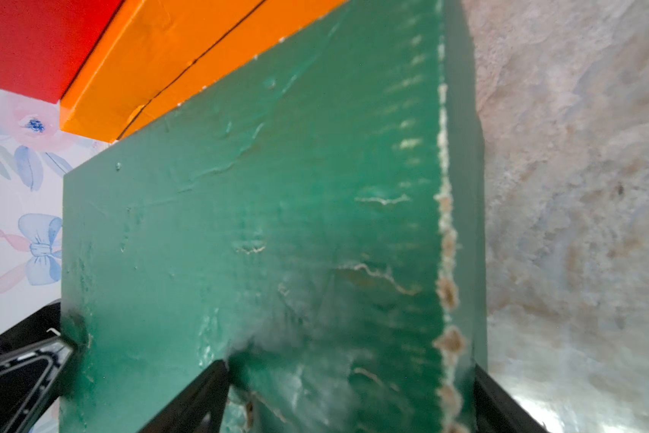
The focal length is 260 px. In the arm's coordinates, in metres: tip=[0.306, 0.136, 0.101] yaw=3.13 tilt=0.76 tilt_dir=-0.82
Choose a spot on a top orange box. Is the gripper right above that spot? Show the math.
Top orange box: pixel (171, 45)
Where the gripper would land: (350, 374)
Error right in the image ≈ -0.135 m
Error up in the image ≈ 0.167 m
Image right, in the arm's axes = (cos(yaw), sin(yaw)) = (cos(3.13), sin(3.13)) = (-1.000, 0.012)
Image up, in the arm's axes = (-sin(yaw), cos(yaw)) = (-0.012, -1.000)
Move = error right × image right + error up × image up = -0.135 × (-1.000, 0.012) + 0.167 × (-0.012, -1.000) = (0.133, -0.169) m
Target = tip + move = (0.306, 0.136) + (0.133, -0.169) = (0.439, -0.033) m
Distance to move = √(0.133² + (-0.169)²) = 0.215 m
Lined up (within 0.02 m)? 0.215 ≥ 0.02, so no
